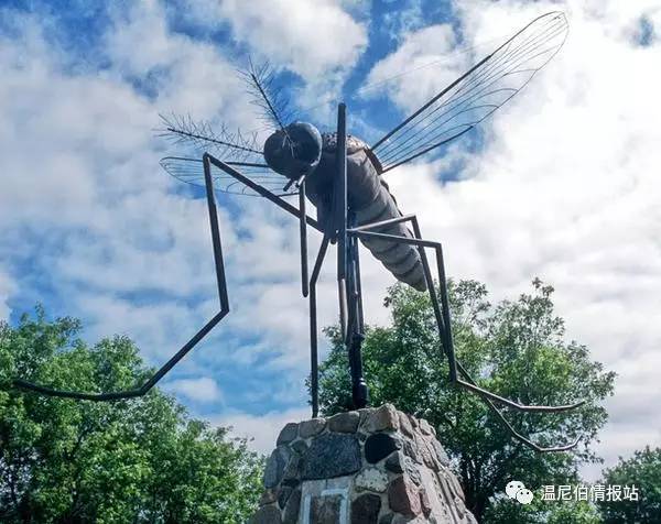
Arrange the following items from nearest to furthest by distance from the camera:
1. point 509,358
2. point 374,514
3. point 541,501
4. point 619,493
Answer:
point 374,514
point 541,501
point 509,358
point 619,493

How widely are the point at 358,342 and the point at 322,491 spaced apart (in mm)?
1141

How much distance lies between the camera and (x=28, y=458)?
21422mm

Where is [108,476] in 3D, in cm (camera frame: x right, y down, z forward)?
(-695, 671, 2072)

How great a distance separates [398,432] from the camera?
4.43m

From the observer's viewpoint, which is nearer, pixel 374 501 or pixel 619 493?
pixel 374 501

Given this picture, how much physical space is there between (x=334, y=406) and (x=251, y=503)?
865cm

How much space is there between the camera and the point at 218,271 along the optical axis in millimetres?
4742

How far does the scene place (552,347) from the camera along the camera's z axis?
22422 mm

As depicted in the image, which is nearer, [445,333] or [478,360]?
[445,333]

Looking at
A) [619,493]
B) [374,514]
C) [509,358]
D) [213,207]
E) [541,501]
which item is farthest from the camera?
[619,493]

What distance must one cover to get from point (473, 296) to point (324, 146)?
63.6 ft

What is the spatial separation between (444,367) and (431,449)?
55.5 feet

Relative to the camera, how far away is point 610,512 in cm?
2933

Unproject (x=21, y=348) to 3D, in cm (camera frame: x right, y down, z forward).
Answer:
(-1029, 288, 2205)

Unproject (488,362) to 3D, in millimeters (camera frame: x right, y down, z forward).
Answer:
(5511, 3514, 23078)

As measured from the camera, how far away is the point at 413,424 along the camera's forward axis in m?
4.78

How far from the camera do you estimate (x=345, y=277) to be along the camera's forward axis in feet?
15.7

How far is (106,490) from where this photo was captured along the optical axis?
21.2 m

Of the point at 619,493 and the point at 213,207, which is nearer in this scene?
the point at 213,207

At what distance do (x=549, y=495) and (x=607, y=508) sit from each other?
12782 mm

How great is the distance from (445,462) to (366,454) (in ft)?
3.51

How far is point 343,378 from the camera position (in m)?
21.7
